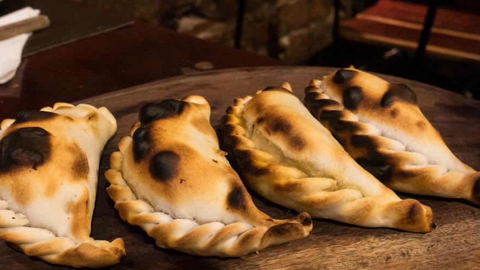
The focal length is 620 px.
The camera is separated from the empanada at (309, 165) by 12.7 inches.
